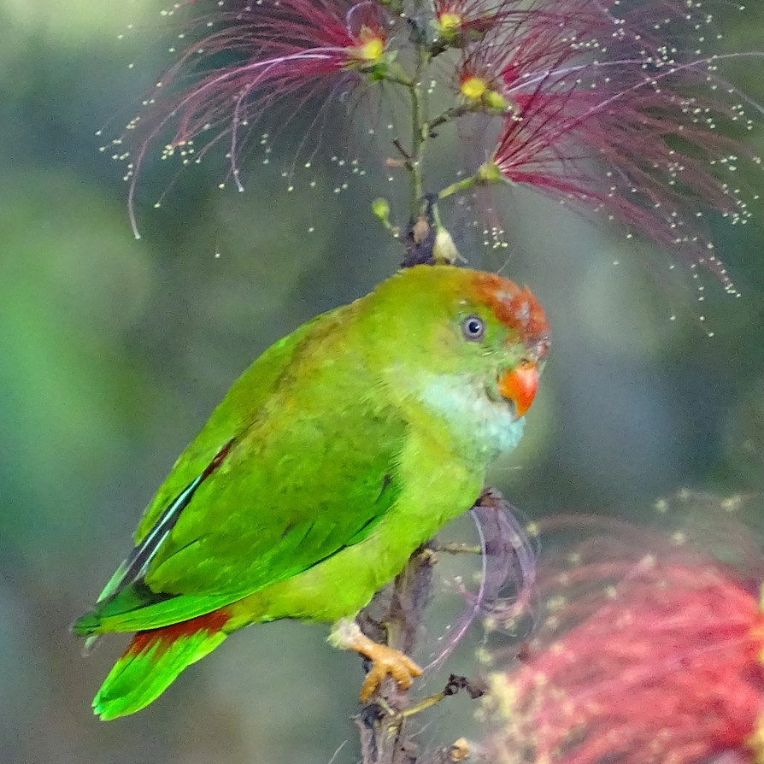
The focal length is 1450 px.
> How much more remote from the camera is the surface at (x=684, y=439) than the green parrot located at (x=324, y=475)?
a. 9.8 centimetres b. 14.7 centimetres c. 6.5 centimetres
c.
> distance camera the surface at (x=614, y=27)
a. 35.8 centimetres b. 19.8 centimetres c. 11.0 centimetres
a.
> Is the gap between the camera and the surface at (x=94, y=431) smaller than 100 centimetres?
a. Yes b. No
a.
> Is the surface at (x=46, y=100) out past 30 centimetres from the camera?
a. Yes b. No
a.
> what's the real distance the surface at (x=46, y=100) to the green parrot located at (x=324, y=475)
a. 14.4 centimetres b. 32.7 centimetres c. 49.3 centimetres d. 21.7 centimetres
a.
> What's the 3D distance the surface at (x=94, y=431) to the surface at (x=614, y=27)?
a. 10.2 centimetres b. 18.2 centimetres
b.
